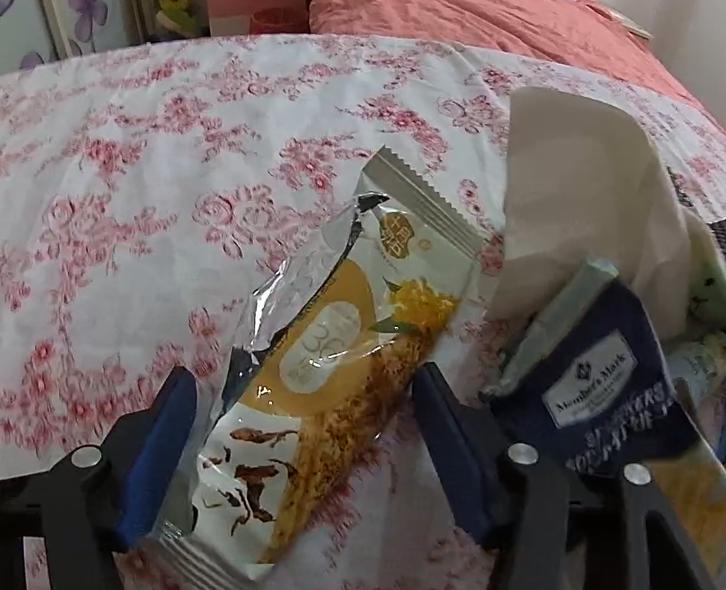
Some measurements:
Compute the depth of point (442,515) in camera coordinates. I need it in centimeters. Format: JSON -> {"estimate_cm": 10.8}
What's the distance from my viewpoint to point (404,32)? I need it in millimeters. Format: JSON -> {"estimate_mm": 901}
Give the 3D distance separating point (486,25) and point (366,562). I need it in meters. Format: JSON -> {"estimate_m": 1.354}
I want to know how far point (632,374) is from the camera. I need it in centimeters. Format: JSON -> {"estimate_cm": 9.8}
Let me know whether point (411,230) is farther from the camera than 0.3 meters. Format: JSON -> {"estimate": false}
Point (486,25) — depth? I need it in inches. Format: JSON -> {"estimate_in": 41.2}
